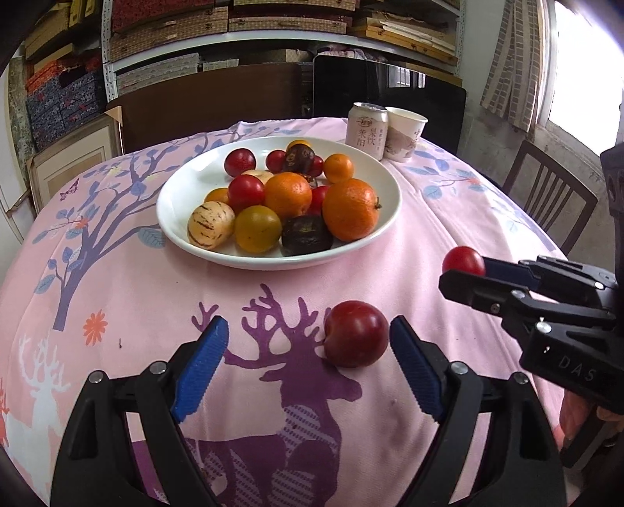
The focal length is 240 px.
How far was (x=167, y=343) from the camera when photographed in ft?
0.453

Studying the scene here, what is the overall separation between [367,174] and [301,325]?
20.3 cm

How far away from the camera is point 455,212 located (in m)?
0.265

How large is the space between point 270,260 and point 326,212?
0.051 m

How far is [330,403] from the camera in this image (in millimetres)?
122

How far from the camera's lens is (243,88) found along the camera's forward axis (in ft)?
2.646

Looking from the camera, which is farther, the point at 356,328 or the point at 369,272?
the point at 369,272

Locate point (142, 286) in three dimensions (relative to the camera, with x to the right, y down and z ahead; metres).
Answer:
(-0.141, 0.025, 0.168)

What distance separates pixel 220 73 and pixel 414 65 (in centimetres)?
95.4

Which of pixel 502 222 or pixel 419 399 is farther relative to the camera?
pixel 502 222

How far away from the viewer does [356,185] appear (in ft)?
0.514

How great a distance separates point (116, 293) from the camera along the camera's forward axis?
6.27 inches

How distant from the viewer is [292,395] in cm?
12.5

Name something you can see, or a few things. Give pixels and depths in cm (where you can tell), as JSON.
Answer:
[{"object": "small red tomato", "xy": [463, 262], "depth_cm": 11.8}, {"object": "dark red plum", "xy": [356, 334], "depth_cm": 12.1}, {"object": "chair", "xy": [550, 199]}, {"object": "white plate", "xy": [187, 183], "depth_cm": 25.0}]

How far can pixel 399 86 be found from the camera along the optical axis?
87.7 cm

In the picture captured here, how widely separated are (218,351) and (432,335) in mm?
144

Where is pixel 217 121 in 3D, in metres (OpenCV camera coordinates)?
(-0.392, -0.585, 0.862)
